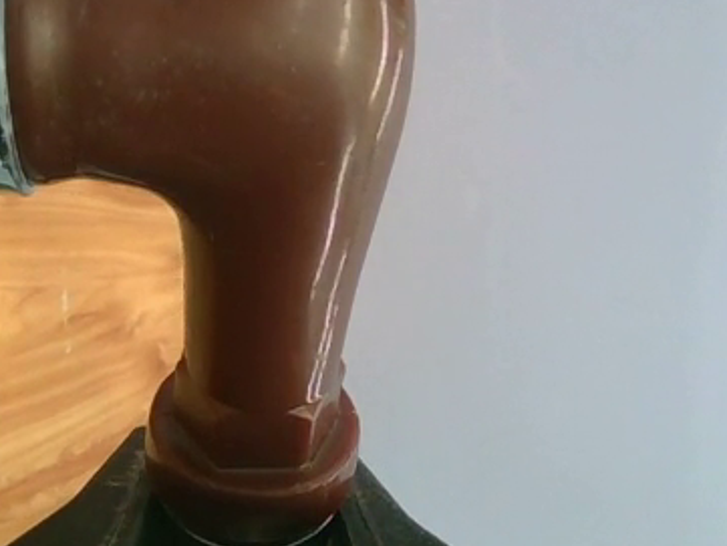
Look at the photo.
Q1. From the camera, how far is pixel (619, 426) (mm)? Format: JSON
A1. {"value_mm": 837}

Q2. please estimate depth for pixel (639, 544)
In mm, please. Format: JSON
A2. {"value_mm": 837}

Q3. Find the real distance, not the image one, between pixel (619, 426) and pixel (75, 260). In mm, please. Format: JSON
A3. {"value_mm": 529}

